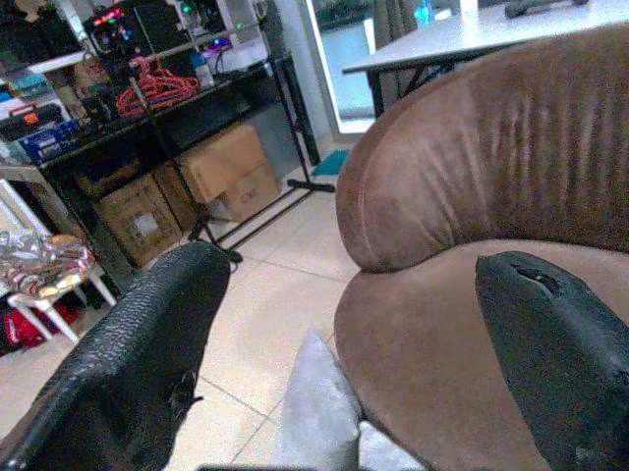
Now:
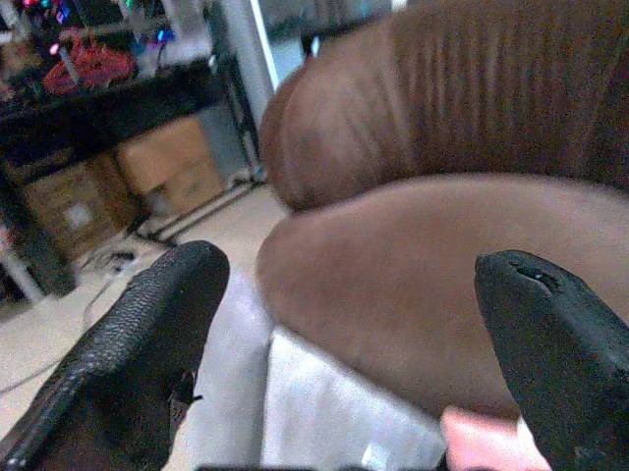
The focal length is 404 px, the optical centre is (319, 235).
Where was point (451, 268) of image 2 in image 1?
hidden
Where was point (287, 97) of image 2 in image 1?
[365, 162]
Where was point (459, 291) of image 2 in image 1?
hidden
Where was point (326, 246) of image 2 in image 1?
[411, 333]
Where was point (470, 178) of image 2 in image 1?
[554, 243]
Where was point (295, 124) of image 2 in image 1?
[373, 191]
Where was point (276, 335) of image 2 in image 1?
[364, 428]
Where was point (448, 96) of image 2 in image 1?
[535, 162]
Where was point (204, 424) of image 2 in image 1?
out of view
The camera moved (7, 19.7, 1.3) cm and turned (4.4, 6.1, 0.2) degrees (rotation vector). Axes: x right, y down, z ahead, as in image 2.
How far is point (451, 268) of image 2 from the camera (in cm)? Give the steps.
Match in image 1: hidden, so can't triangulate
Estimated depth ≈ 52.9 cm
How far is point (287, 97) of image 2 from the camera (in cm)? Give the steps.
Match in image 1: (365, 162)
Lens distortion: small
With the camera's turn undone = (365, 162) rotated by (-4.4, -6.1, -0.2) degrees = (321, 194)
Parallax in y = 194 − 97 = 97 px
Pixels from centre = 194 − 235 = -41 px
Depth = (focal length × move down − pixels from centre × move ahead) ÷ parallax = (404 × 19.7 − (-41) × 1.3) ÷ 97 = (7958.8 − (-53.3)) ÷ 97 = 8012.1 ÷ 97 = 82.6 cm
